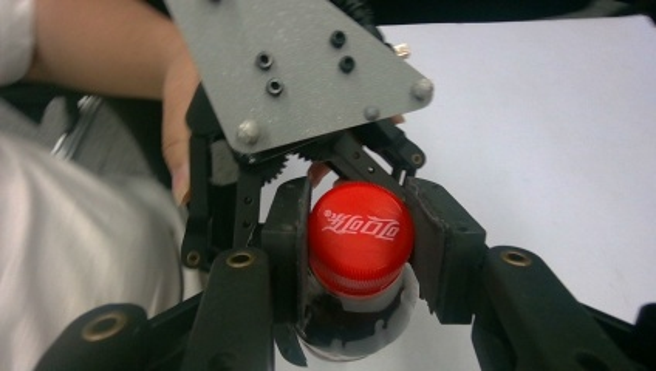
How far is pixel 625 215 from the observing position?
0.987 ft

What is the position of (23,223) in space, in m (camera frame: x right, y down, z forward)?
(-0.221, 0.028, 0.243)

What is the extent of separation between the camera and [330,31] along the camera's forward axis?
106 millimetres

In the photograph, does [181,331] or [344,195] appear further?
[344,195]

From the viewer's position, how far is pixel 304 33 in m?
0.105

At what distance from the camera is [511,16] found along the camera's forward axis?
0.467 metres

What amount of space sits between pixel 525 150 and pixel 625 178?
0.091 meters

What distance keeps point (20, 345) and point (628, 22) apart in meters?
0.692

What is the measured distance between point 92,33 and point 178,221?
195mm

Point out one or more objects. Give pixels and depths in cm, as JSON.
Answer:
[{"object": "red cap", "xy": [361, 232], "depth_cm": 8.8}]

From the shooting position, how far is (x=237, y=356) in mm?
47

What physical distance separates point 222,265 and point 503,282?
5.5 cm

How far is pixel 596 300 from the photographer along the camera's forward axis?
0.266 metres

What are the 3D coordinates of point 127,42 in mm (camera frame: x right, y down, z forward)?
(-168, -120, 281)

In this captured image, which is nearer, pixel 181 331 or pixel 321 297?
pixel 181 331

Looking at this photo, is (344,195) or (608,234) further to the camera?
(608,234)

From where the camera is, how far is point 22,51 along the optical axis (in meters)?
0.316

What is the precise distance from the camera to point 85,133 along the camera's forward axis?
122.2 cm
